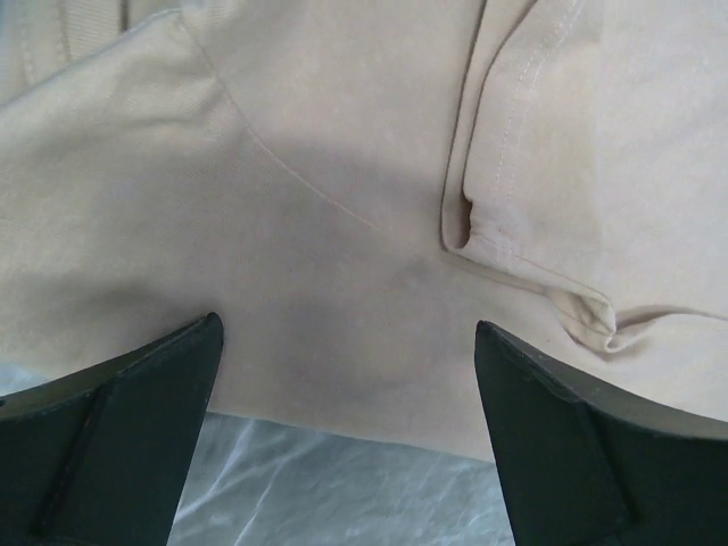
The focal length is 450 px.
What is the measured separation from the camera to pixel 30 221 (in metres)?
0.13

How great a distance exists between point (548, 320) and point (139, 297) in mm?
167

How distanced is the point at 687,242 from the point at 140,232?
25.2 centimetres

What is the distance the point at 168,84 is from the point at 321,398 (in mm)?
119

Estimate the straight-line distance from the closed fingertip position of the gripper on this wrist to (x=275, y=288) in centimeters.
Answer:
2.9

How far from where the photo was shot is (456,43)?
15.9 cm

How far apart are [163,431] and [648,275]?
227 millimetres

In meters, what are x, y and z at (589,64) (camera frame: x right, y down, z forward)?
(0.091, -0.085, 0.177)

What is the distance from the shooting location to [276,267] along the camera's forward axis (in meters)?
0.15

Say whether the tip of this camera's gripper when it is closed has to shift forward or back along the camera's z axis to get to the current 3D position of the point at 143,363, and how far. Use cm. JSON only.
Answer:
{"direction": "back", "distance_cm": 4.8}

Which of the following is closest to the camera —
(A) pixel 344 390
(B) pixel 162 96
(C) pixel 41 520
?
(C) pixel 41 520

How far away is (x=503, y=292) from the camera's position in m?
0.19

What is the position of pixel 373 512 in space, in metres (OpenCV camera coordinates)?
(0.005, 0.106, 0.198)

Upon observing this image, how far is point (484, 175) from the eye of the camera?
6.76 inches

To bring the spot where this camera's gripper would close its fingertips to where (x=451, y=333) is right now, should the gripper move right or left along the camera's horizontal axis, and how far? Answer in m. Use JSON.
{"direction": "right", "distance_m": 0.043}

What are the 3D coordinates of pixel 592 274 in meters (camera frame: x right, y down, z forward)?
(0.105, -0.001, 0.201)

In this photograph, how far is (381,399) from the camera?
0.593 ft

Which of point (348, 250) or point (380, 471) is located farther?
point (380, 471)

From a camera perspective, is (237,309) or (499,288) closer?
(237,309)

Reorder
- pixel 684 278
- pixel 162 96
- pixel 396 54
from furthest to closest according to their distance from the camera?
pixel 684 278 → pixel 396 54 → pixel 162 96

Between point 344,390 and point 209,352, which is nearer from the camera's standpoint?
point 209,352

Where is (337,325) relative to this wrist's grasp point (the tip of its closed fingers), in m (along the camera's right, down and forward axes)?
(-0.004, 0.001, 0.018)

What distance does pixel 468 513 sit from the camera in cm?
21.9

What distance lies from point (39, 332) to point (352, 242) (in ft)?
0.34

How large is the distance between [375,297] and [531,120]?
0.304ft

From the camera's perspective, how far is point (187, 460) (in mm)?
124

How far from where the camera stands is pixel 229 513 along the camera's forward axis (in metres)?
0.17
